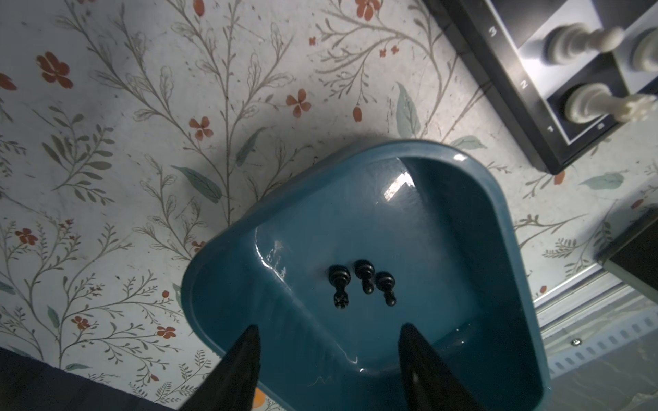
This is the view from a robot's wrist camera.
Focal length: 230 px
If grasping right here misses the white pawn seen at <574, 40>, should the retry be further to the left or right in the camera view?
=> right
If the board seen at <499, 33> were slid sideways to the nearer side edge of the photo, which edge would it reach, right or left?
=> right
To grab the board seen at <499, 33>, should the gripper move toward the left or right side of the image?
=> right
